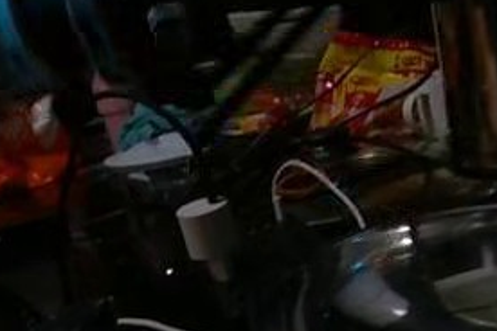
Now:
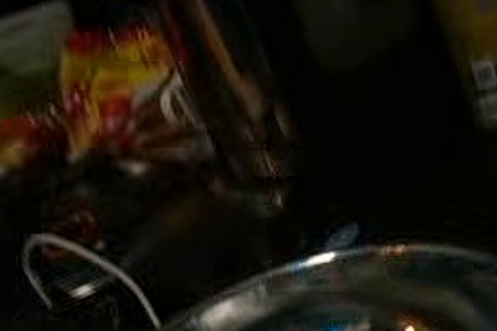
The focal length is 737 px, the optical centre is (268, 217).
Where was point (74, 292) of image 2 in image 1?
[304, 217]
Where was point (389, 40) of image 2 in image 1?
out of view
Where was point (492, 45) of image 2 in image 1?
out of view
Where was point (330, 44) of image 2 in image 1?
out of view
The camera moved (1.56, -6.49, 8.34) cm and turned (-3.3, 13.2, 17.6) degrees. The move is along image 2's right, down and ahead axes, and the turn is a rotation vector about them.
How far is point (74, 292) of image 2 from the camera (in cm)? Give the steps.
Same point in image 1: (304, 217)
Lens distortion: small
Without the rotation = (304, 217) rotated by (3.3, -13.2, -17.6) degrees = (127, 190)
Shift in y = 190 − 292 = -102 px
Pixels from centre = 190 − 217 = -27 px
Depth = (focal length × move down − pixels from centre × move ahead) ÷ shift = (737 × (-6.49) − (-27) × 8.34) ÷ (-102) = (-4783.13 − (-225.18)) ÷ (-102) = -4557.95 ÷ (-102) = 44.7 cm
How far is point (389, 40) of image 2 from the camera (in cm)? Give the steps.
Same point in image 1: out of view, so can't triangulate
Estimated depth ≈ 44.4 cm
